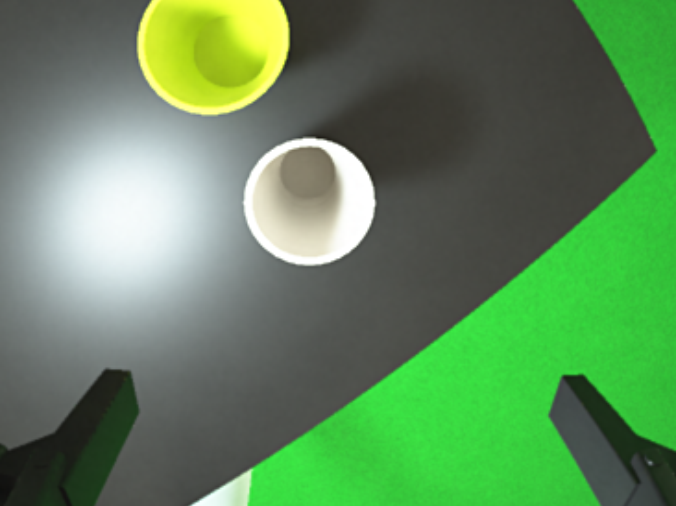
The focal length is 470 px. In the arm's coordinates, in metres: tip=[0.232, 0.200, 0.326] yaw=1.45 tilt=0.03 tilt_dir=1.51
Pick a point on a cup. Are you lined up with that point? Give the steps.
Cup: pixel (309, 202)
Spot straight below the gripper: (318, 188)
Offset right in the picture ≈ -0.007 m
Offset up in the picture ≈ -0.009 m
Picture right, in the arm's axes = (cos(yaw), sin(yaw)) = (cos(1.45), sin(1.45)) = (0.121, 0.993)
Picture up, in the arm's axes = (-sin(yaw), cos(yaw)) = (-0.993, 0.121)
Move = offset right × picture right + offset up × picture up = -0.007 × (0.121, 0.993) + (-0.009) × (-0.993, 0.121) = (0.008, -0.008) m
Goal = tip + move = (0.232, 0.200) + (0.008, -0.008) = (0.240, 0.192) m
Length of the move = √(0.008² + (-0.008)²) = 0.011 m
Lined up (within 0.02 m)? 0.011 < 0.02, so yes
